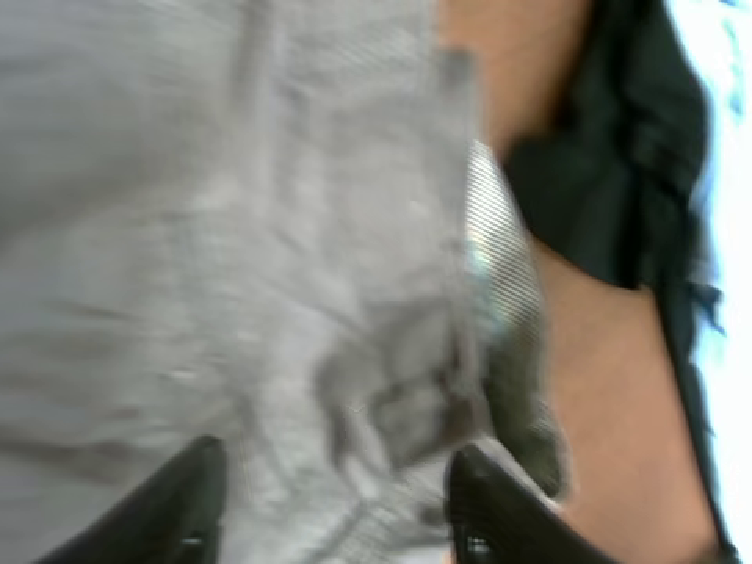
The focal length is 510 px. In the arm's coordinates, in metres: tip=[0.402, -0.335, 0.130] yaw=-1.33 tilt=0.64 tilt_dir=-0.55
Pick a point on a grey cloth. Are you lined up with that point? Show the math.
Grey cloth: pixel (155, 260)
Going straight down, the gripper lands at: (187, 354)
Offset right in the image: about -0.013 m
Offset up in the image: about 0.039 m
Image right, in the arm's axes = (cos(yaw), sin(yaw)) = (cos(-1.33), sin(-1.33)) = (0.238, -0.971)
Image up, in the arm's axes = (-sin(yaw), cos(yaw)) = (0.971, 0.238)
Move = offset right * image right + offset up * image up = -0.013 * (0.238, -0.971) + 0.039 * (0.971, 0.238) = (0.035, 0.022) m
New position = tip + move = (0.402, -0.335) + (0.035, 0.022) = (0.437, -0.313) m
Distance to move = sqrt(0.035^2 + 0.022^2) = 0.041 m
Lined up (within 0.02 m)? 0.041 >= 0.02, so no
